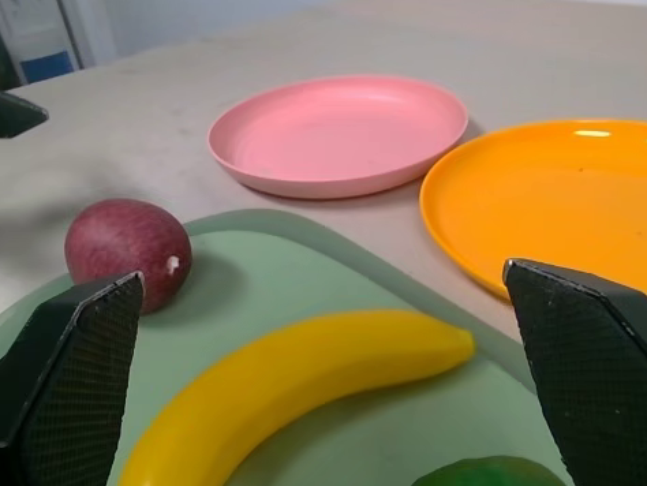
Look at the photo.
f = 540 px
distant one of point (552, 339), point (68, 448): point (552, 339)
point (616, 303)/point (292, 228) farther from lens: point (292, 228)
range point (292, 228) to point (445, 389) (centimetres): 14.3
point (322, 395) depth value (centimetres): 20.5
shallower of point (445, 389) and point (130, 277): point (130, 277)
straight-line distance point (68, 448) to point (616, 303) (centimetres): 7.5
Euclidean distance point (130, 277) to point (322, 395) (centimetres): 12.8
